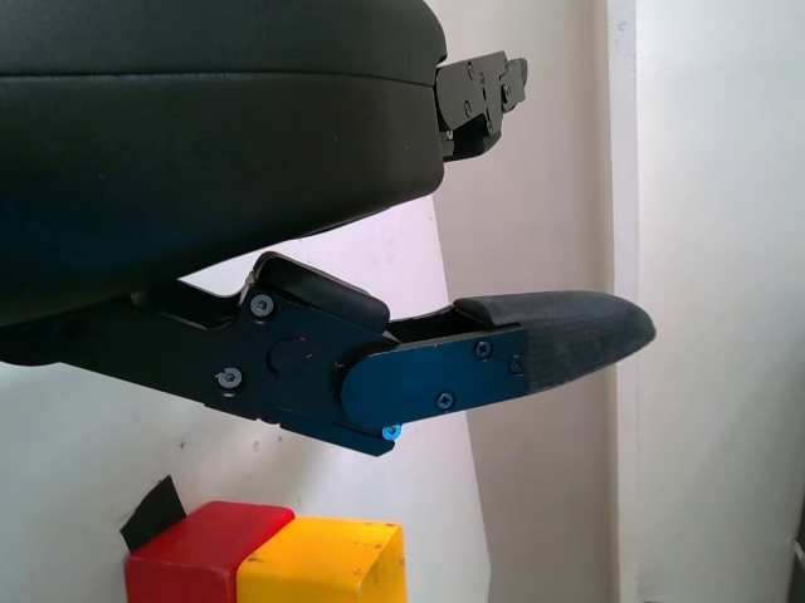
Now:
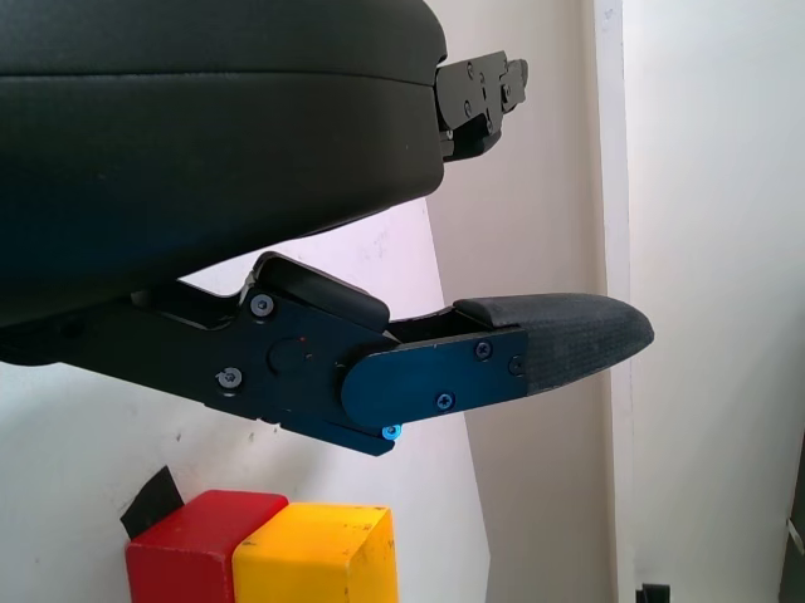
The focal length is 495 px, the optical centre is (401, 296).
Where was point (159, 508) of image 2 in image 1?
[160, 519]
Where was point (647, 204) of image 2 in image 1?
[657, 214]
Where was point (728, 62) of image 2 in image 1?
[743, 72]
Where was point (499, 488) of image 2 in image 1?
[501, 498]
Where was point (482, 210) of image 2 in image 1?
[490, 217]
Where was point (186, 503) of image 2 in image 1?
[189, 514]
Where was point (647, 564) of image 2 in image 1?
[650, 581]
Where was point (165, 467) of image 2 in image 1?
[168, 477]
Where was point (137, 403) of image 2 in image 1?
[141, 410]
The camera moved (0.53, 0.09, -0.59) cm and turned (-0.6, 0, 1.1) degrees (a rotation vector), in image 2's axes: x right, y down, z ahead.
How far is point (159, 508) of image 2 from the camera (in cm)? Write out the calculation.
Same point in image 1: (160, 519)
Lens distortion: small
With the camera's turn undone = (160, 519) rotated by (0.6, 0, -1.1) degrees = (165, 517)
Disparity in y = 517 - 508 = 9 px, too small to triangulate
Depth ≈ 17.5 cm
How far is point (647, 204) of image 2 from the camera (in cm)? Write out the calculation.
Same point in image 1: (657, 214)
Lens distortion: small
With the camera's turn undone = (657, 214) rotated by (0.6, 0, -1.1) degrees = (656, 204)
Disparity in x = 656 - 647 = 9 px, too small to triangulate
Depth ≈ 44.6 cm
